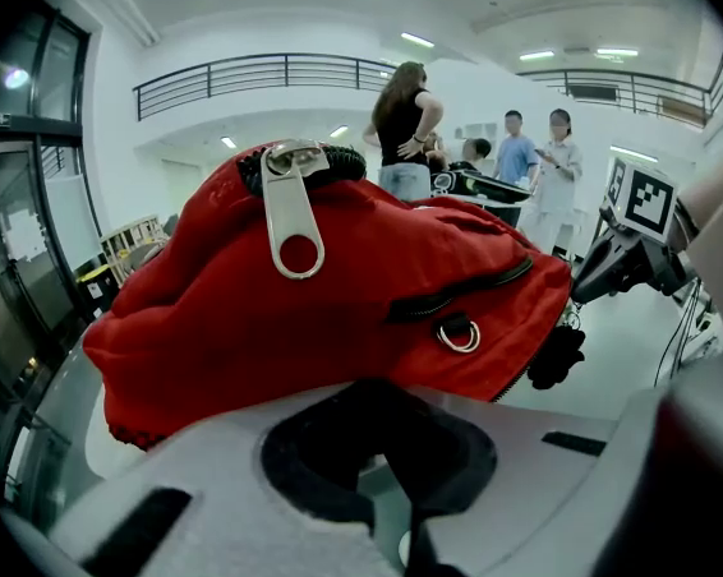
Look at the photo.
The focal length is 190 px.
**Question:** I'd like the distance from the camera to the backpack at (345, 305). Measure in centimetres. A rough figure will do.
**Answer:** The backpack at (345, 305) sits about 8 cm away.

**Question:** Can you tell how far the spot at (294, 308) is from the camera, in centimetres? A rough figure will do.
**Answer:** 7 cm or so.

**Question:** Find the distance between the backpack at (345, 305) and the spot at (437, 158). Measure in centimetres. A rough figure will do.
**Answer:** They're about 151 cm apart.

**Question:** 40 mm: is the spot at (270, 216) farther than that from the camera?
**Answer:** Yep

